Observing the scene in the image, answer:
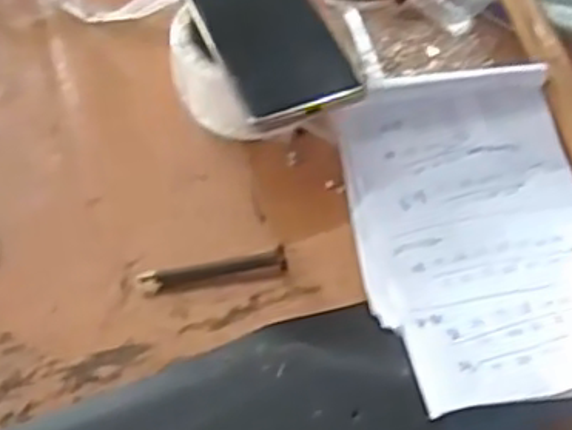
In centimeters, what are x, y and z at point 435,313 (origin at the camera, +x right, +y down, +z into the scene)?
(8.1, 5.3, 47.2)

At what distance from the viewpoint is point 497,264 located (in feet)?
1.628

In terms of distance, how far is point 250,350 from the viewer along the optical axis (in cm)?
46.5

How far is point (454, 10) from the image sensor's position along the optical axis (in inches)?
24.51

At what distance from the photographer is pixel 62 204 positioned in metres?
0.551

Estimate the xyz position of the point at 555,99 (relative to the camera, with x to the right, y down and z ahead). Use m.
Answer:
(0.176, -0.075, 0.557)

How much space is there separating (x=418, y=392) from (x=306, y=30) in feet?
0.764

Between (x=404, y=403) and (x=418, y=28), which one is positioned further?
(x=418, y=28)

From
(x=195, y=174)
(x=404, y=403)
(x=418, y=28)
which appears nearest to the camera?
(x=404, y=403)

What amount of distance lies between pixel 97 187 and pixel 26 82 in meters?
0.116

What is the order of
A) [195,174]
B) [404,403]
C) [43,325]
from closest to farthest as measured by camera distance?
1. [404,403]
2. [43,325]
3. [195,174]

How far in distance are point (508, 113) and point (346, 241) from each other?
0.441ft

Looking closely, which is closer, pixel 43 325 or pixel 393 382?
pixel 393 382

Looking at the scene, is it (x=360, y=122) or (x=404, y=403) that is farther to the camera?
(x=360, y=122)

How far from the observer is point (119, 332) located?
1.623ft

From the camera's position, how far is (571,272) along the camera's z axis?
485mm

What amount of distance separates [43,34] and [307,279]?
0.290m

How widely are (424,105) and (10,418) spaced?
0.998ft

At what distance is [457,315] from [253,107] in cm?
16.6

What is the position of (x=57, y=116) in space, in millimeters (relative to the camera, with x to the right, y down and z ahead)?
(-156, -68, 598)

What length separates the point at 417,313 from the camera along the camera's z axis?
0.473 m

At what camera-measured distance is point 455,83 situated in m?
0.545

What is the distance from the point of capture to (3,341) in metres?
0.496
